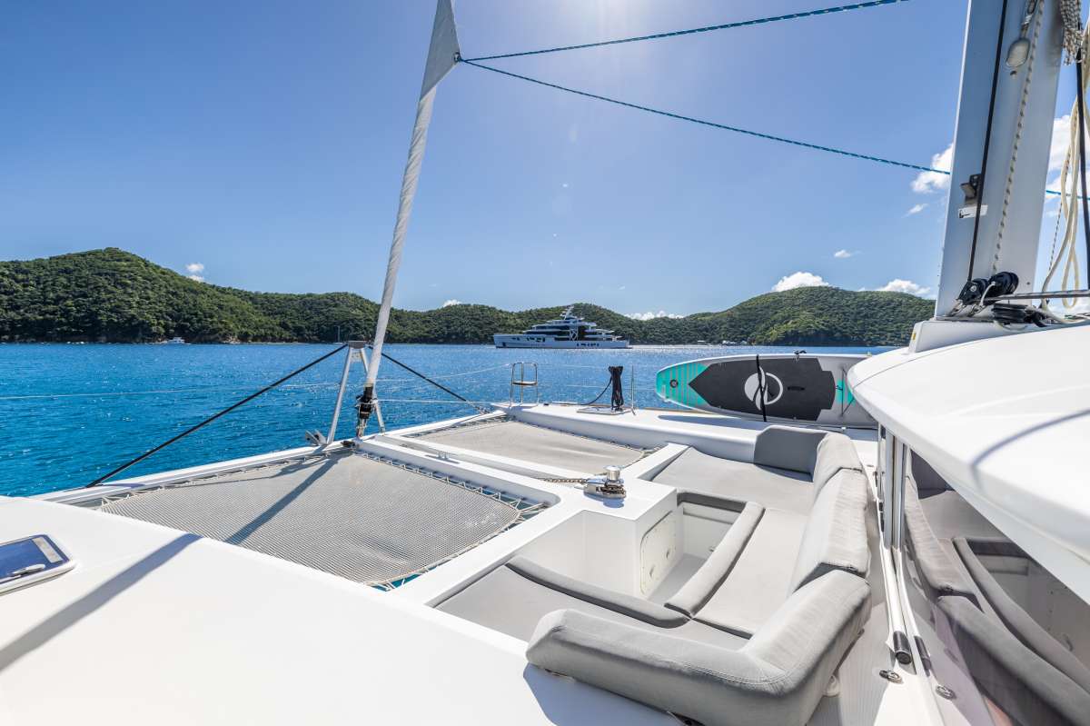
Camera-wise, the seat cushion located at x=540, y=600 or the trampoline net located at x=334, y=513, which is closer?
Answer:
The seat cushion
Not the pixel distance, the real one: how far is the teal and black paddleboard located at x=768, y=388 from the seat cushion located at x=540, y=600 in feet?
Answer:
~11.9 ft
